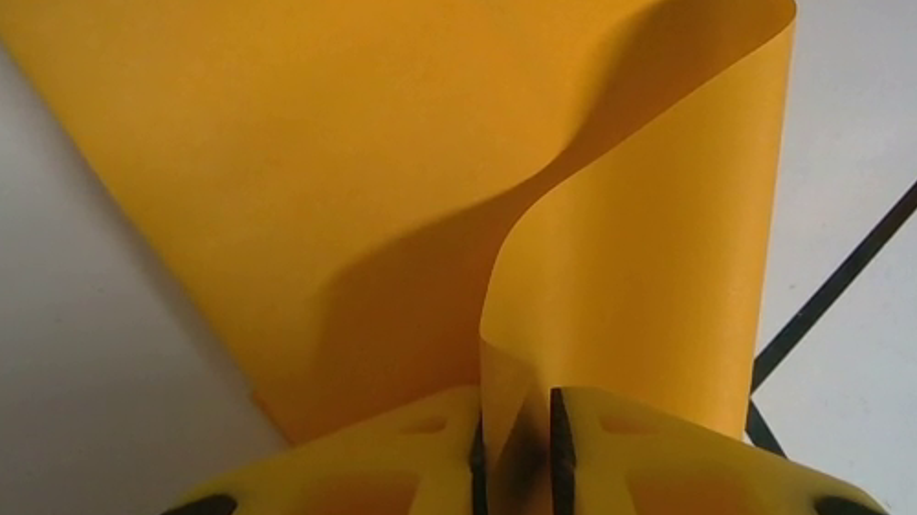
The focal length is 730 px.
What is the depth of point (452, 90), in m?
0.097
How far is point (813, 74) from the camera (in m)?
0.127
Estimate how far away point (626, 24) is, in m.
0.108
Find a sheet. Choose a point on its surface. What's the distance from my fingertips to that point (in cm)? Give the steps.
Where the fingertips would meet: at (524, 418), depth: about 9.4 cm
Sheet: at (298, 41), depth: about 9.0 cm
Ahead = object depth - fingertip depth = 9.0 - 9.4 = -0.4 cm
Right of the fingertips: about -2.8 cm
Down from the fingertips: about -4.8 cm
Straight-line distance = sqrt(ahead^2 + right^2 + down^2) = sqrt((-0.4)^2 + (-2.8)^2 + (-4.8)^2) = 5.6 cm
